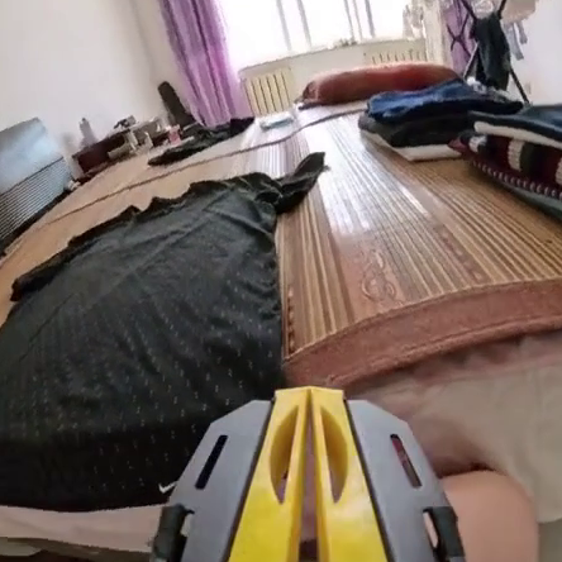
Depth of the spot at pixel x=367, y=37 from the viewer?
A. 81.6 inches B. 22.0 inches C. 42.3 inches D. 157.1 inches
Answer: D
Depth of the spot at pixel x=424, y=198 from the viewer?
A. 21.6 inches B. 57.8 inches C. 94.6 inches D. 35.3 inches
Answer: A
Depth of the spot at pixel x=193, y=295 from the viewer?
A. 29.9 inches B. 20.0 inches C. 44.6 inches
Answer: B
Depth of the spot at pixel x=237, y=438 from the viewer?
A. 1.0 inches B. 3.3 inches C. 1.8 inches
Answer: B
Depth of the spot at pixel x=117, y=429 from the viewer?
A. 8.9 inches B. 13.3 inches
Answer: B
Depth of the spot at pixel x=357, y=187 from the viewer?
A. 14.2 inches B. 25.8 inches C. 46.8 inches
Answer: B
